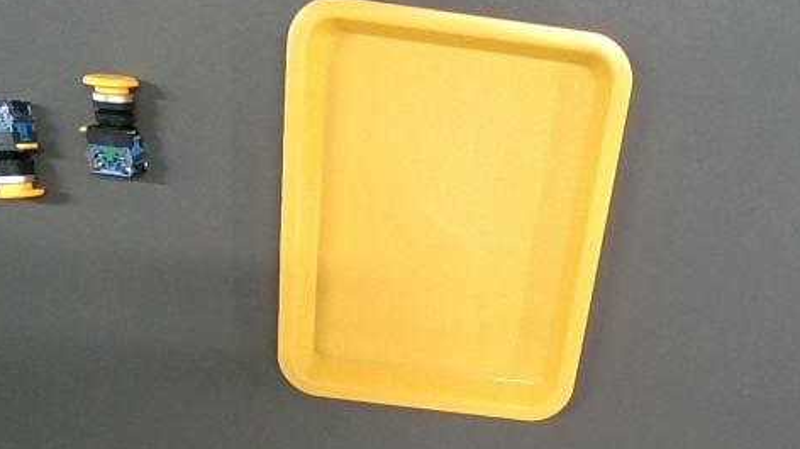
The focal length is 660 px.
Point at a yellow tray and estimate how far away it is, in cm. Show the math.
Pixel: (453, 139)
Edges: (413, 406), (465, 16)
Size in pixels = sqrt((465 - 413)**2 + (406 - 16)**2) = 393 px
Real size ~ 33.3 cm
Depth = focal length * real size / size in pixels = 660 * 33.3 / 393 = 55.9 cm
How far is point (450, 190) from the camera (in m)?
0.557
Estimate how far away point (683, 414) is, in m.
0.628
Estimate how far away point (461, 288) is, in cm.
58.7
